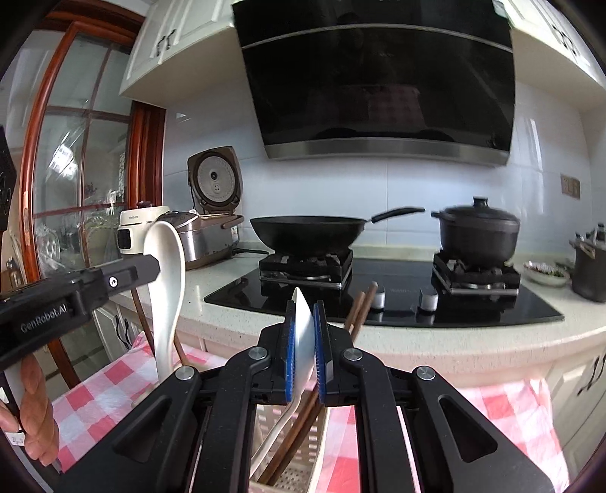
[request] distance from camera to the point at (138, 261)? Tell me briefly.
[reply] The point at (138, 261) has a depth from the camera of 12.3 cm.
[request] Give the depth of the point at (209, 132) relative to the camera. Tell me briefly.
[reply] Looking through the camera, the point at (209, 132) is about 98.1 cm away.
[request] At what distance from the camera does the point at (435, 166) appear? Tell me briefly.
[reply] The point at (435, 166) lies at roughly 73.2 cm from the camera.
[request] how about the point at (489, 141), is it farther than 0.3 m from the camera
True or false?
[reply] True.
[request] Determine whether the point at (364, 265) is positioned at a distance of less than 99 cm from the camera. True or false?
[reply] True.
